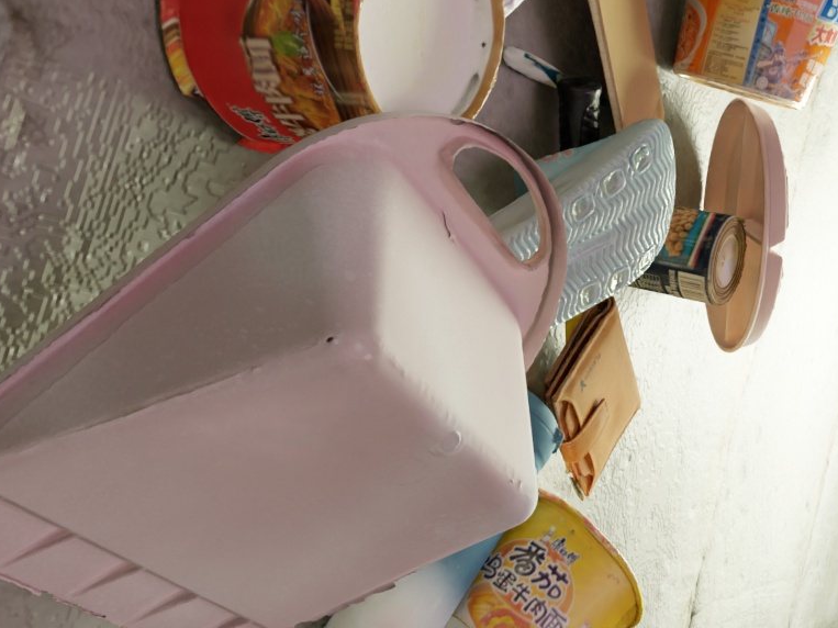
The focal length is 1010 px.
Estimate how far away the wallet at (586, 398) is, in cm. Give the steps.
Endpoints: (613, 299), (584, 498)
Physical size ≈ 15.5 cm
Size in the image = √((613 − 584)² + (498 − 299)²) = 201 px
Distance from the camera = focal length × physical size ÷ size in the image = 1010 × 15.5 ÷ 201 = 77.9 cm
